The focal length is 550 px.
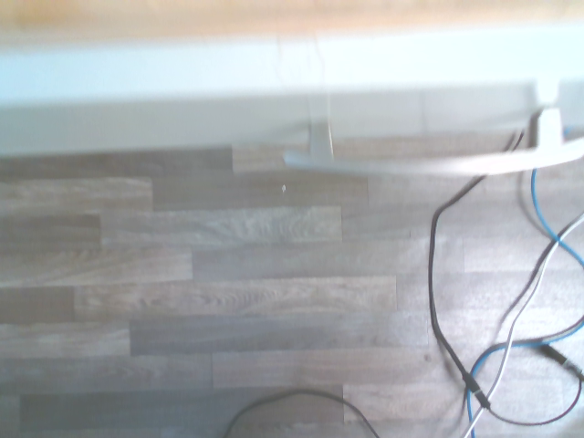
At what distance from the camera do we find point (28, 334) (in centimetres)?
103.2

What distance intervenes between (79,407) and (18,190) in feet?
1.368

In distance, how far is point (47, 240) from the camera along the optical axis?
103.0 centimetres

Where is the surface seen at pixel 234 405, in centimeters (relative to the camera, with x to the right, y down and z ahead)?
(-10.9, 35.3, 102.4)

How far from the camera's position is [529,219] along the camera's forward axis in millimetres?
1015

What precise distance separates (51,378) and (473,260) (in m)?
0.805

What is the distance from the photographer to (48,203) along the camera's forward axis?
3.381 ft

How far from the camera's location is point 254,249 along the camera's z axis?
3.352 feet

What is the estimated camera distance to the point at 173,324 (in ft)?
3.361

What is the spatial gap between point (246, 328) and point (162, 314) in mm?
157

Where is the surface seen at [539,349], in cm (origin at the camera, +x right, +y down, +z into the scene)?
(44.6, 24.6, 101.1)

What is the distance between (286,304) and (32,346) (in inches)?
18.70

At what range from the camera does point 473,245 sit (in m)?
1.016

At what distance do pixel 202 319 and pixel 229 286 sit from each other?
0.079 m

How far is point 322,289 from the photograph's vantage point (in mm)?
1020

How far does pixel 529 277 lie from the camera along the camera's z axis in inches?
39.91

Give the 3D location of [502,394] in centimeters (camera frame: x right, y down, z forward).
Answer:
(37.9, 32.8, 101.2)

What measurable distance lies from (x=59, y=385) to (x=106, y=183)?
38.3cm
